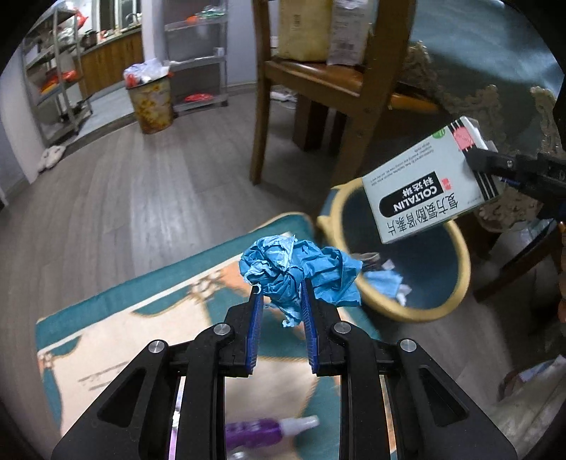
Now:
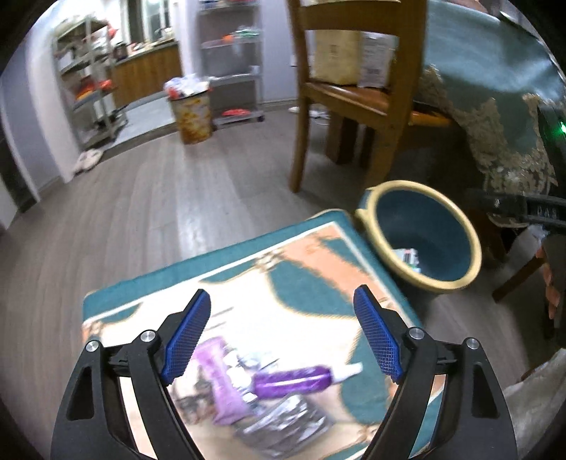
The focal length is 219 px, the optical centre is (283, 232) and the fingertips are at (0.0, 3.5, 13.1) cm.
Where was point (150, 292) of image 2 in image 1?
[87, 323]
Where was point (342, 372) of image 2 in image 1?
[294, 425]
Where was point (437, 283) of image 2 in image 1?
[417, 314]
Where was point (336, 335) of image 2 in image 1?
[287, 383]
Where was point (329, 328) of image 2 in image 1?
[278, 375]
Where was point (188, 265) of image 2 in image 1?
[121, 292]
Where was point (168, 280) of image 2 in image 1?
[102, 311]
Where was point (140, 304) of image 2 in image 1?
[80, 338]
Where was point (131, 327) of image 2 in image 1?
[74, 366]
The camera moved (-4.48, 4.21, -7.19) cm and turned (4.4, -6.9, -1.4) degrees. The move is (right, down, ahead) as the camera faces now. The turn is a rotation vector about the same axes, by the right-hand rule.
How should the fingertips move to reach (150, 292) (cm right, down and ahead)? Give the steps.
In image 1: (87, 323)
Lens distortion: too large to triangulate
Depth by eye ≈ 27.8 cm
Right of the camera ≈ -20.2 cm
Down from the camera ≈ 9.0 cm
From the fingertips = (right, down, depth) - fingertips = (-20.2, 9.0, 27.8) - (0.0, 3.5, 13.1) = (-20.2, 5.5, 14.7) cm
Between the fingers? no
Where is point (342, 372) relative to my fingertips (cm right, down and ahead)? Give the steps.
In image 1: (294, 425)
Lens distortion: too large to triangulate
Depth by eye ≈ 20.3 cm
Right of the camera ≈ 6.7 cm
Down from the camera ≈ 15.7 cm
From the fingertips = (right, down, depth) - fingertips = (6.7, 15.7, 20.3) - (0.0, 3.5, 13.1) = (6.7, 12.2, 7.2) cm
Between the fingers? no
